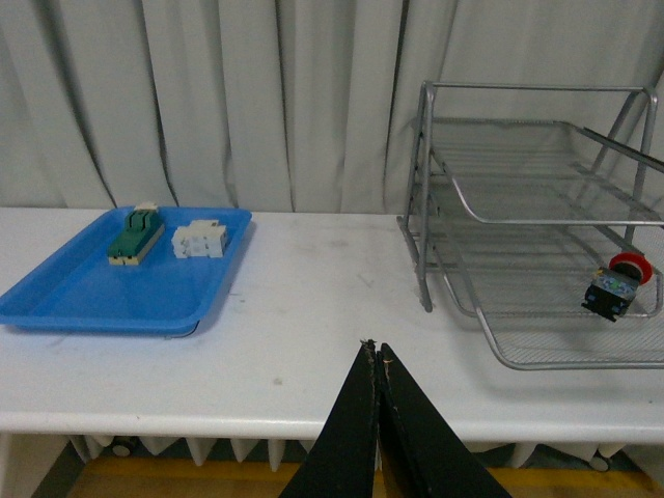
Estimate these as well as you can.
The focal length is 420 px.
Q: What distance separates the point at [65, 255] from the camera?
A: 59.3 cm.
Q: depth of the button at pixel [617, 289]
A: 38.2 cm.
Q: How far off is the point at [117, 266] from whoever took this picture?
A: 61.9 cm.
Q: what depth is the point at [101, 98] at
A: 64.0 cm.
Q: Camera distance of the point at [411, 310]?
A: 53.2 cm.
